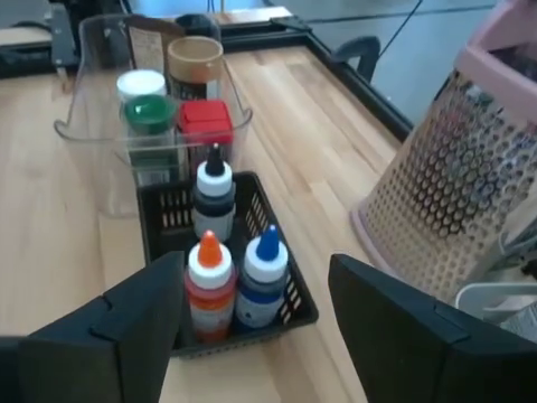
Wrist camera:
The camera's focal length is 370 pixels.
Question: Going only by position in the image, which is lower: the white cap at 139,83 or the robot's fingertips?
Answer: The robot's fingertips are lower in the image.

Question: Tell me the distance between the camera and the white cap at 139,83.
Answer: Depth: 339 mm.

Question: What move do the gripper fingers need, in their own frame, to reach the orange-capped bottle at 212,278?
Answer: Move the gripper 22 mm left, 66 mm down and 99 mm forward.

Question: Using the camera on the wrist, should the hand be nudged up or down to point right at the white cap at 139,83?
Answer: It's up.

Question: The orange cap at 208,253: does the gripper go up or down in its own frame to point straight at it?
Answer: In the gripper's frame, the vertical direction toward the orange cap at 208,253 is down.

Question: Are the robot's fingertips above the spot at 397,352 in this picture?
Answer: Yes.

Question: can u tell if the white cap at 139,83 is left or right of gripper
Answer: Pretty sure it's left.

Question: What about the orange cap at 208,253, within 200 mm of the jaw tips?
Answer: yes

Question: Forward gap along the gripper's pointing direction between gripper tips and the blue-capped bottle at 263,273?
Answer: Still 105 mm.

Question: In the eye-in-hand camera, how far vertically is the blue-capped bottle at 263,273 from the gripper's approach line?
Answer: Should be 67 mm down.

